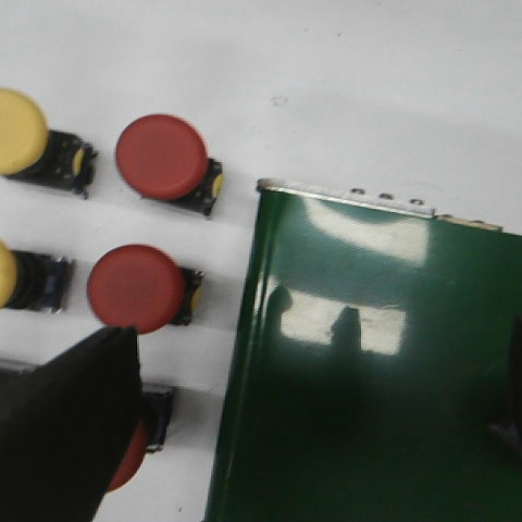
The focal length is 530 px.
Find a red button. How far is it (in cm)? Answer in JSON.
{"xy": [162, 160], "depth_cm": 22.7}
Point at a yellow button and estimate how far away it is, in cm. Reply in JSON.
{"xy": [10, 122], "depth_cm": 22.1}
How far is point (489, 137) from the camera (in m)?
0.32
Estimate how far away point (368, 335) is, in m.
0.23
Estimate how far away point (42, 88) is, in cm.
29.7
